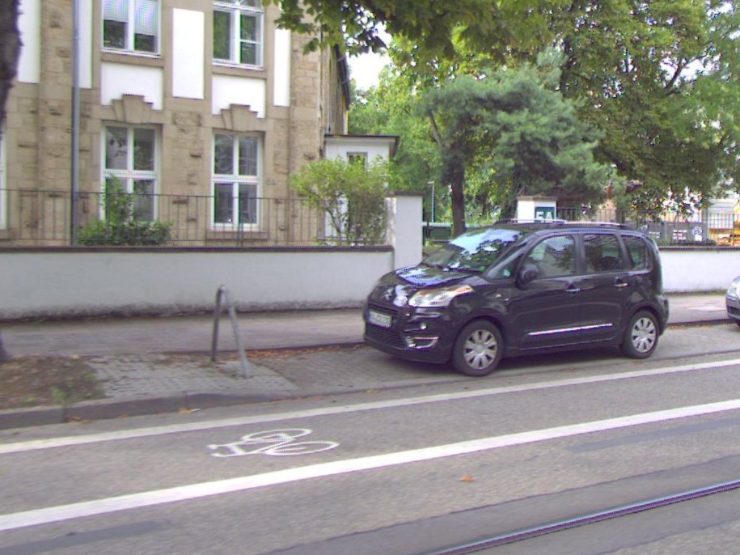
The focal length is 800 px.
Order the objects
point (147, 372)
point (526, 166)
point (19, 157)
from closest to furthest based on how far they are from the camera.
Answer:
point (147, 372) < point (19, 157) < point (526, 166)

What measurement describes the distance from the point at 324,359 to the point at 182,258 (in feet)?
13.6

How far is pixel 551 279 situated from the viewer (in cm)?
905

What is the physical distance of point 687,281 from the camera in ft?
57.2

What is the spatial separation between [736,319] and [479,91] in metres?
10.8

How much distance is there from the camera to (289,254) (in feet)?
42.4

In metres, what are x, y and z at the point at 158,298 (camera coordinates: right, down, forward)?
(-3.11, 0.29, 12.03)

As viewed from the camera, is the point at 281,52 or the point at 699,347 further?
the point at 281,52

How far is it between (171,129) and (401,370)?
11.3 meters

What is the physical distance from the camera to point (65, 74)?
16841mm

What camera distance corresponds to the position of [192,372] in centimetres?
788

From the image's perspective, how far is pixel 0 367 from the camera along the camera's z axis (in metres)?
7.22

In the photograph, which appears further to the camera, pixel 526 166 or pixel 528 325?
pixel 526 166

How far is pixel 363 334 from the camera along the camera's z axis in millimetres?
9107

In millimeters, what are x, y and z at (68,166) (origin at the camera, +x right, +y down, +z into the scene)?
(-6263, -2240, 16876)

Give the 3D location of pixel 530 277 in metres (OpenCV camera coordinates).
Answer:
(1.82, 0.00, 8.92)

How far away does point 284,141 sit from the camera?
19.2 meters

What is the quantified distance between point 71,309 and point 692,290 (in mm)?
12038

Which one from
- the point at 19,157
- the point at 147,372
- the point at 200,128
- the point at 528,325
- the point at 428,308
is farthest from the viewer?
the point at 200,128

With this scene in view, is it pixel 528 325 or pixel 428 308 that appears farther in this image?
pixel 528 325

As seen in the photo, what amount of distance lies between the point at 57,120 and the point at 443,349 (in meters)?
11.5

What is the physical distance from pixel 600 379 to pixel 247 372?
352cm

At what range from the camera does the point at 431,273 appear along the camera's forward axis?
8790mm
